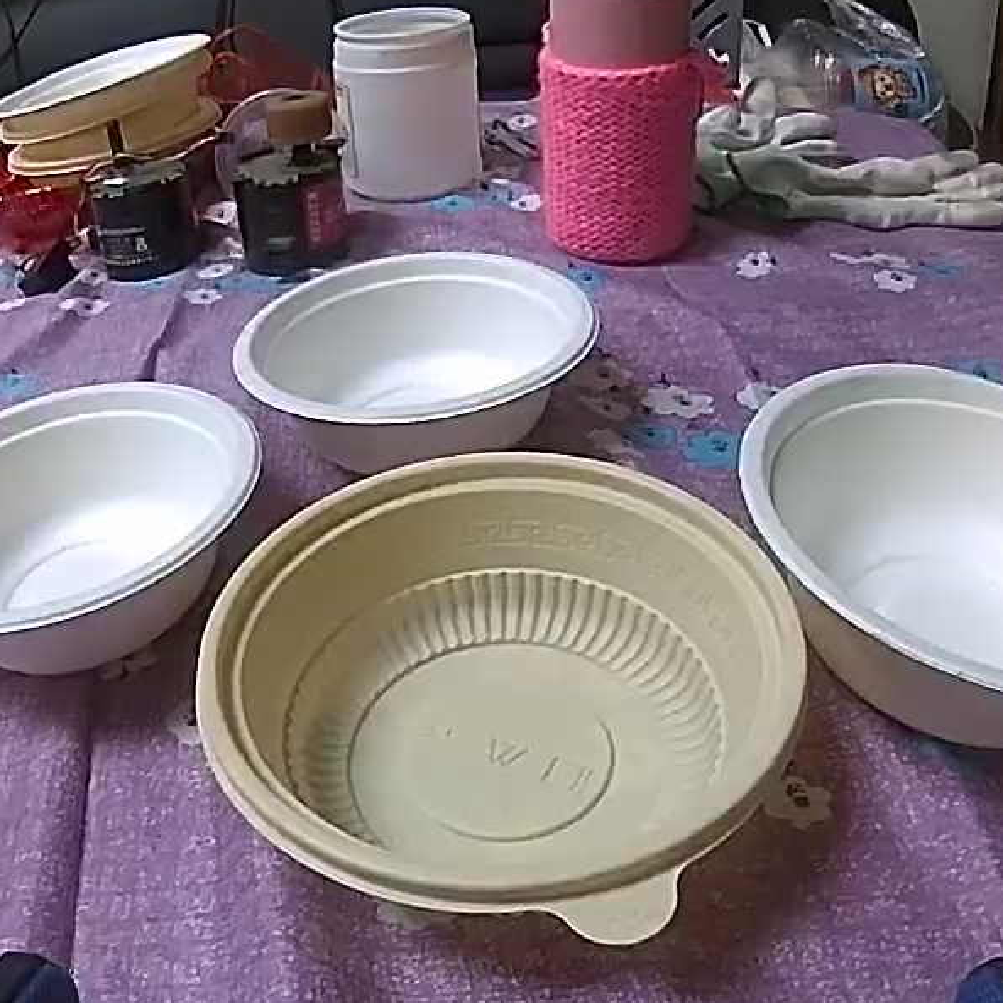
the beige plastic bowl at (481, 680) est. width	14.4cm
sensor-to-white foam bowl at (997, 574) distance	32.3cm
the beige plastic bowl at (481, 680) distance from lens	30.0cm
